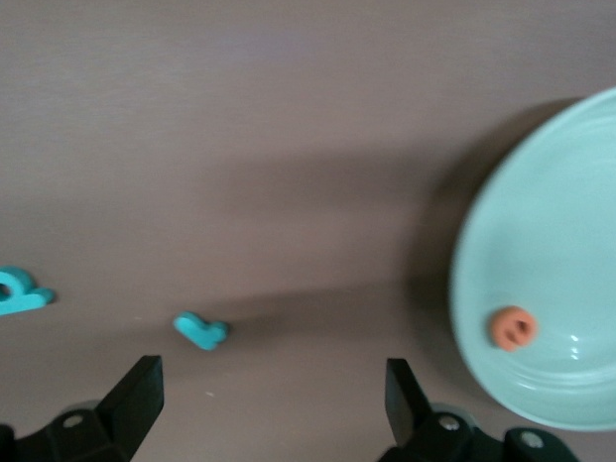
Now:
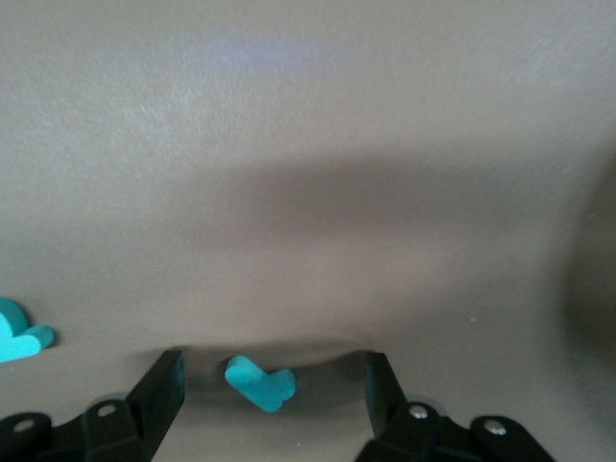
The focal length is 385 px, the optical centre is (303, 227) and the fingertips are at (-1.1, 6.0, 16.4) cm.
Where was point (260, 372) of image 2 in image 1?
[201, 323]
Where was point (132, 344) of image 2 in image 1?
[113, 301]
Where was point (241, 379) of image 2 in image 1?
[186, 328]
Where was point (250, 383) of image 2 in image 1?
[193, 331]
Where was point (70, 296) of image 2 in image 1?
[69, 265]
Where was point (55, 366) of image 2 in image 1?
[53, 317]
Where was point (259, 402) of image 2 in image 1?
[199, 342]
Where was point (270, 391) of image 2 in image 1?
[208, 336]
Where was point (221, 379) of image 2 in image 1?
[172, 327]
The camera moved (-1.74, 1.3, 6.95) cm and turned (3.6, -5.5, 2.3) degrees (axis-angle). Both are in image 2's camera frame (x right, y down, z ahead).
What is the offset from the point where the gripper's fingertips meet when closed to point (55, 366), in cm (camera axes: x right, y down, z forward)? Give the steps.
Same point in image 1: (53, 317)
Lens distortion: small
With the camera's turn undone = (53, 317) rotated by (-3.6, 5.5, -2.3) degrees = (103, 346)
Disparity in x = 103 − 55 = 48 px
Pixels from centre = 103 − 303 = -200 px
Depth = (focal length × move right − pixels from centre × move ahead) / disparity = (385 × (-1.74) − (-200) × 6.95) / 48 = (-669.9 − (-1390)) / 48 = 720.1 / 48 = 15.0 cm
Right of the camera ≈ -9.8 cm
Down from the camera ≈ 5.5 cm
Offset = (right, down, depth) − fingertips = (-9.8, 5.5, 15.0) − (-1.1, 6.0, 16.4) = (-8.7, -0.5, -1.4) cm
Between the fingers? no
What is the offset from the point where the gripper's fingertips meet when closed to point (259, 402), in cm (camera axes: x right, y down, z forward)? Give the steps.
Same point in image 1: (199, 342)
Lens distortion: small
With the camera's turn undone = (199, 342) rotated by (-3.6, 5.5, -2.3) degrees = (241, 370)
Disparity in y = 370 − 402 = -32 px
Pixels from centre = 370 − 227 = 143 px
Depth = (focal length × move down − pixels from centre × move ahead) / disparity = (385 × 1.3 − 143 × 6.95) / (-32) = (500.5 − 993.85) / (-32) = -493.35 / (-32) = 15.4 cm
Right of the camera = (x − centre x) × depth / focal length = (259 − 303) × 15.4 / 385 = -1.8 cm
Down from the camera = (y − centre y) × depth / focal length = (402 − 227) × 15.4 / 385 = 7.0 cm
Offset = (right, down, depth) − fingertips = (-1.8, 7.0, 15.4) − (-1.1, 6.0, 16.4) = (-0.7, 1.0, -1.0) cm
Between the fingers? yes
